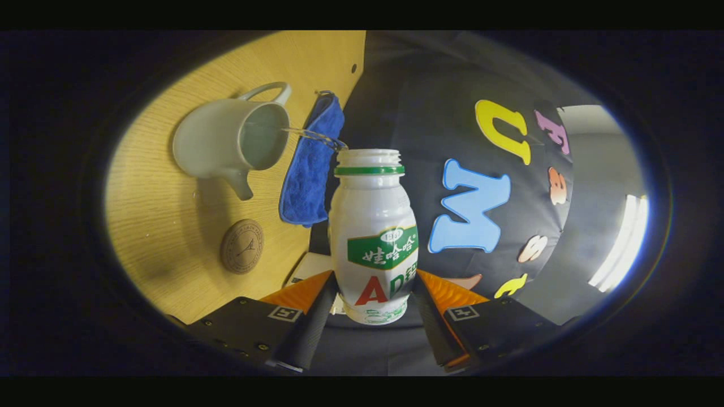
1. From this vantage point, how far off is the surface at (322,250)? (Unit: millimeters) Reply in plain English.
The estimated depth of the surface at (322,250) from the camera is 585 mm.
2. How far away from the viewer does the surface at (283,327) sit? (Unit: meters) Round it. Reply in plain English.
The surface at (283,327) appears at a camera distance of 0.06 m.
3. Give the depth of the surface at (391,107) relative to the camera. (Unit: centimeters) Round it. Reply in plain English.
The distance between the lens and the surface at (391,107) is 52 cm.
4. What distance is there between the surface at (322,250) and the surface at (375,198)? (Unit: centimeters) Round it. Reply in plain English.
The estimated distance from the surface at (375,198) to the surface at (322,250) is 52 cm.
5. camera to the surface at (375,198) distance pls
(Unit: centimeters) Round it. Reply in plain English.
Measured from the camera, the surface at (375,198) is 10 cm away.
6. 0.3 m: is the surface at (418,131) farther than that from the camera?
Yes
